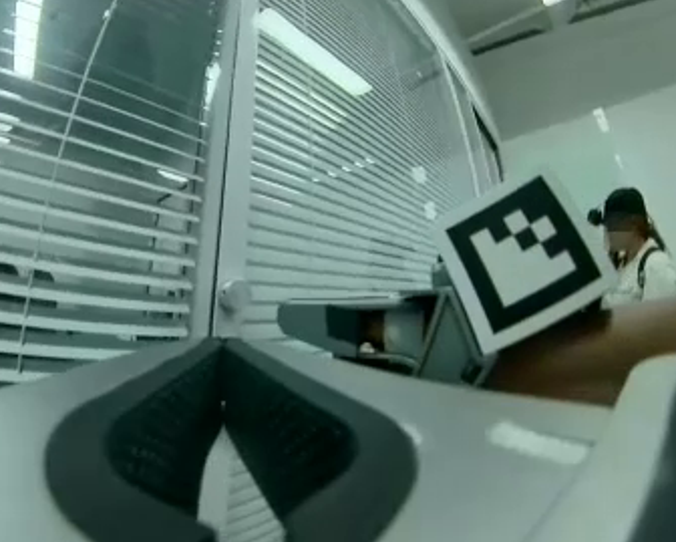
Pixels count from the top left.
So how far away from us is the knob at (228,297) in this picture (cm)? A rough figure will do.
around 28 cm

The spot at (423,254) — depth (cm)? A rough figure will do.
around 75 cm

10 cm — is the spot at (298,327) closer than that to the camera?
no

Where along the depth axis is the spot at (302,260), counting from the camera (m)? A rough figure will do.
around 0.40 m

